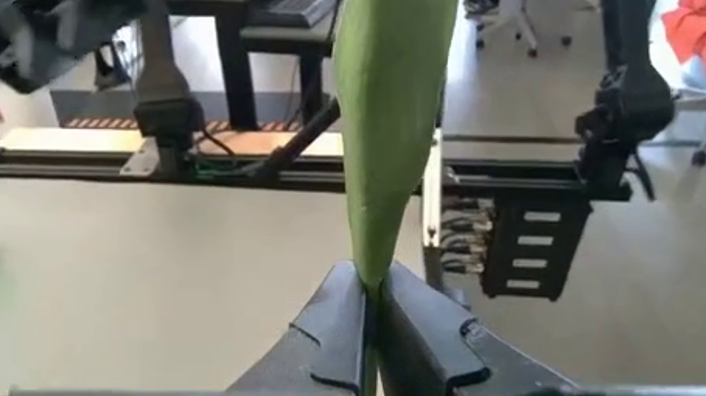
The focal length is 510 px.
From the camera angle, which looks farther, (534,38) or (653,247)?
(534,38)

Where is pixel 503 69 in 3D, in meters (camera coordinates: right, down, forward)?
(0.995, -0.863, 3.450)

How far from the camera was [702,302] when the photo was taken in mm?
1738

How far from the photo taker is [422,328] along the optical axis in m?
0.073

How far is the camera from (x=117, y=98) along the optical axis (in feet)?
10.038

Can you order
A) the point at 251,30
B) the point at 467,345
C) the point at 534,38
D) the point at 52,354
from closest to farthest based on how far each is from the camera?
the point at 467,345, the point at 52,354, the point at 251,30, the point at 534,38

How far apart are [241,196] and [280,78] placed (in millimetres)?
2776

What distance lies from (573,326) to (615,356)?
0.140 m

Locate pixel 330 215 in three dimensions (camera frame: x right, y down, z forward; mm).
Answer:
(-33, 24, 702)

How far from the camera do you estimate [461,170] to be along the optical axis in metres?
0.750

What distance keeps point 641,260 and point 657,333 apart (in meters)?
0.362

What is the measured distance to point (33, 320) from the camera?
53.0cm

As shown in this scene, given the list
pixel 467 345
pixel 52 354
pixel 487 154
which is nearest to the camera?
pixel 467 345

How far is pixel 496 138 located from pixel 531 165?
1959 millimetres

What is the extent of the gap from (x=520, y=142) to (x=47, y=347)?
244.0 cm

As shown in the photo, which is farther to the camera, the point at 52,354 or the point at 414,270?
the point at 414,270

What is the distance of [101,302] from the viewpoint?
557 millimetres

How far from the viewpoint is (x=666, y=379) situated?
147.6 centimetres

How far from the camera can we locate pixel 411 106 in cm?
8.8

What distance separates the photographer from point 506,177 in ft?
2.460

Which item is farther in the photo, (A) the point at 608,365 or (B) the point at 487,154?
(B) the point at 487,154

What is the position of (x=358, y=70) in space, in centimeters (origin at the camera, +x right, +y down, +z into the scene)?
(0.1, -2.1, 8.4)

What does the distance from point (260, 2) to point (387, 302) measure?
4.014 feet
